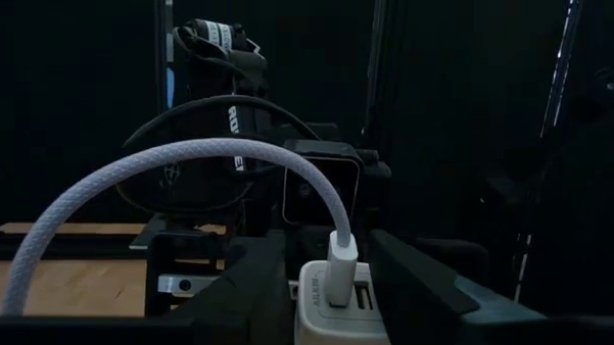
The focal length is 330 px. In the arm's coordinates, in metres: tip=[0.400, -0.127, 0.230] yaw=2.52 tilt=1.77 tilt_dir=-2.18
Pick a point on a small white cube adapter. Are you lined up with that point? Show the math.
Small white cube adapter: pixel (340, 336)
Where the gripper would land if lowered straight down: (321, 277)
Offset right in the image ≈ 0.004 m
Offset up in the image ≈ -0.021 m
Image right, in the arm's axes = (cos(yaw), sin(yaw)) = (cos(2.52), sin(2.52)) = (-0.813, 0.582)
Image up, in the arm's axes = (-sin(yaw), cos(yaw)) = (-0.582, -0.813)
Move = offset right × image right + offset up × image up = 0.004 × (-0.813, 0.582) + (-0.021) × (-0.582, -0.813) = (0.009, 0.019) m
Goal = tip + move = (0.400, -0.127) + (0.009, 0.019) = (0.409, -0.108) m
Distance to move = √(0.009² + 0.019²) = 0.021 m
Lined up (within 0.02 m)? 0.021 ≥ 0.02, so no
